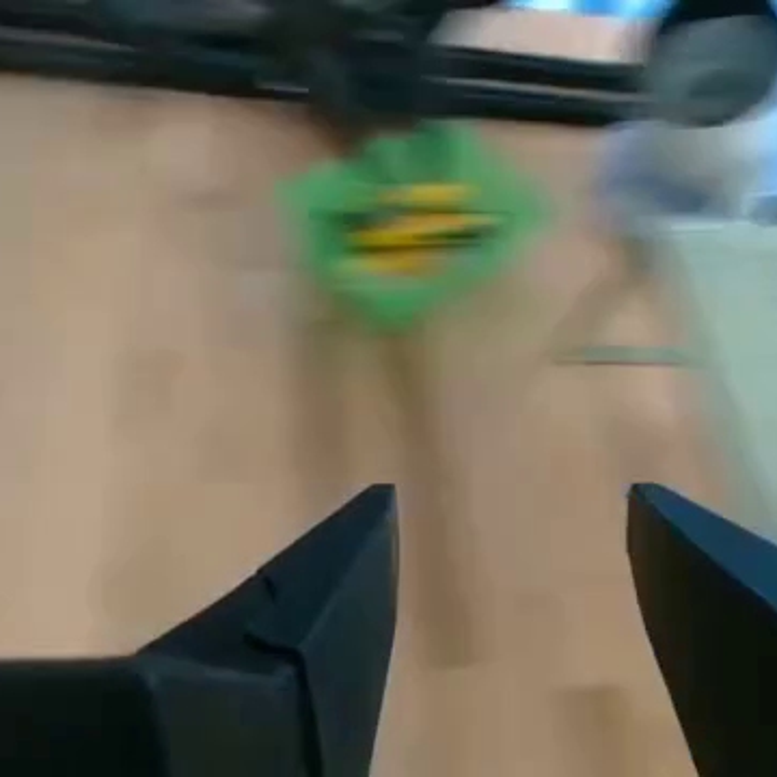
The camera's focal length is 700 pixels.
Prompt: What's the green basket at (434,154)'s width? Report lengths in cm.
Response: Approx. 16.0 centimetres

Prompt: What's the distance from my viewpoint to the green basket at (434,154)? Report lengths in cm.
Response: Approx. 52.9 centimetres

